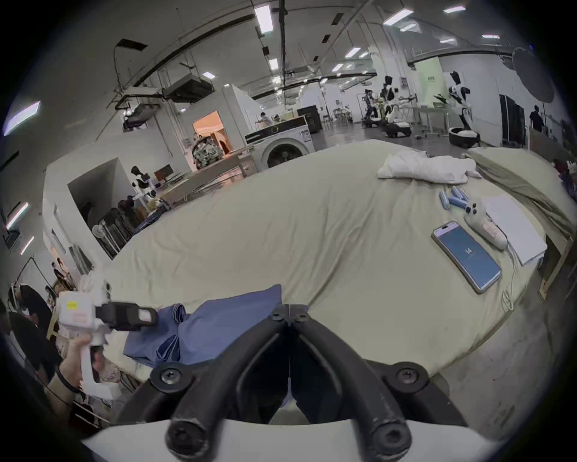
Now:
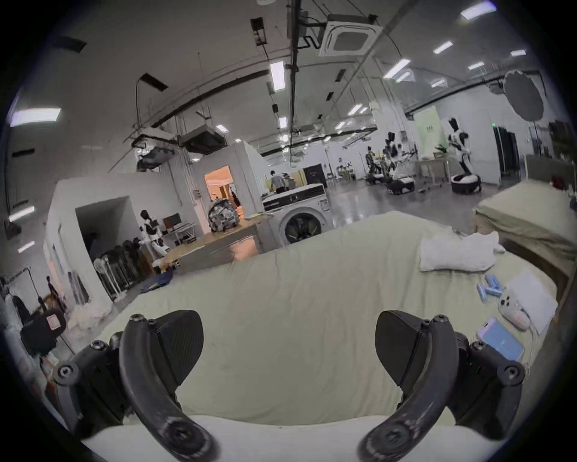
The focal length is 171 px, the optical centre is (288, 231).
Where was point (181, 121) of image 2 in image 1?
[164, 74]
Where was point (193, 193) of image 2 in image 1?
[183, 142]
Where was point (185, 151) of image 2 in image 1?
[171, 102]
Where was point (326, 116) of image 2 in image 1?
[322, 58]
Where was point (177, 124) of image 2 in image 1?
[160, 77]
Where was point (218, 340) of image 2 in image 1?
[188, 245]
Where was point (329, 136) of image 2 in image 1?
[326, 78]
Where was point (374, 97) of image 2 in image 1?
[374, 41]
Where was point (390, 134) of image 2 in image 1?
[387, 78]
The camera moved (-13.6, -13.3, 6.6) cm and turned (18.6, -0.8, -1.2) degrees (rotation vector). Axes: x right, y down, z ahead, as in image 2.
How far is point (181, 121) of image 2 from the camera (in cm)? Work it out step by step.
In image 1: (164, 74)
Lens distortion: too large to triangulate
Depth: about 495.0 cm
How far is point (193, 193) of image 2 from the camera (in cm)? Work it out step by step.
In image 1: (183, 142)
Lens distortion: too large to triangulate
Depth: about 586.8 cm
